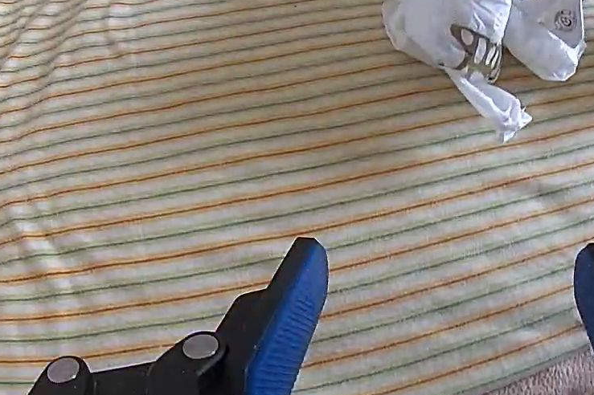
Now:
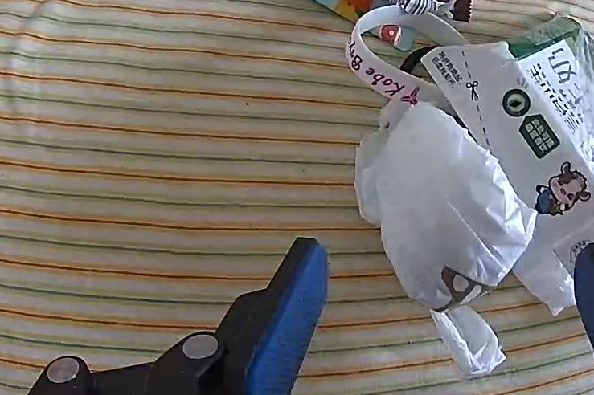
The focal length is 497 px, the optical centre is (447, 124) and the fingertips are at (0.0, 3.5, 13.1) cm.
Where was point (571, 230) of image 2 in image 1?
[549, 5]
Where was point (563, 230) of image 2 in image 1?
[542, 7]
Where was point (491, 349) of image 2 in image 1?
[517, 108]
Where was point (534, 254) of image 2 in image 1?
[525, 27]
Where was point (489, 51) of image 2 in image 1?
out of view
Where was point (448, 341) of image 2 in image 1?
[477, 103]
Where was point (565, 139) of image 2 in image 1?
out of view
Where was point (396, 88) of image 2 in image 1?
out of view
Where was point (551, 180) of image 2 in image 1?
out of view
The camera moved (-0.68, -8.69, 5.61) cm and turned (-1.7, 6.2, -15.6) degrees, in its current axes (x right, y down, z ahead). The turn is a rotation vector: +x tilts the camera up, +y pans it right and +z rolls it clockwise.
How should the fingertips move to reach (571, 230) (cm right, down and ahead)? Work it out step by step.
Match in image 1: (549, 5)
Lens distortion: small
Corrected for the turn = (549, 5) rotated by (1.7, -6.2, 15.6) degrees = (525, 16)
Disparity in y = 16 - 230 = -214 px
Pixels from centre = 16 - 124 = -108 px
Depth = (focal length * move down - pixels from centre * move ahead) / disparity = (497 * (-8.69) - (-108) * 5.61) / (-214) = (-4318.93 - (-605.88)) / (-214) = -3713.05 / (-214) = 17.4 cm
Right of the camera ≈ 4.5 cm
Down from the camera ≈ 3.8 cm
From the fingertips = (right, down, depth) - fingertips = (4.5, 3.8, 17.4) - (0.0, 3.5, 13.1) = (4.5, 0.3, 4.3) cm
Between the fingers? no
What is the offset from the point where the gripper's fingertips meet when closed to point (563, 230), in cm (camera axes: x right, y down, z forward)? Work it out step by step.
Match in image 1: (542, 7)
Lens distortion: small
Corrected for the turn = (542, 7) rotated by (1.7, -6.2, 15.6) degrees = (518, 16)
Disparity in y = 16 - 230 = -214 px
Pixels from centre = 16 - 124 = -108 px
Depth = (focal length * move down - pixels from centre * move ahead) / disparity = (497 * (-8.69) - (-108) * 5.61) / (-214) = (-4318.93 - (-605.88)) / (-214) = -3713.05 / (-214) = 17.4 cm
Right of the camera ≈ 4.2 cm
Down from the camera ≈ 3.9 cm
From the fingertips = (right, down, depth) - fingertips = (4.2, 3.9, 17.4) - (0.0, 3.5, 13.1) = (4.2, 0.4, 4.3) cm
Between the fingers? no
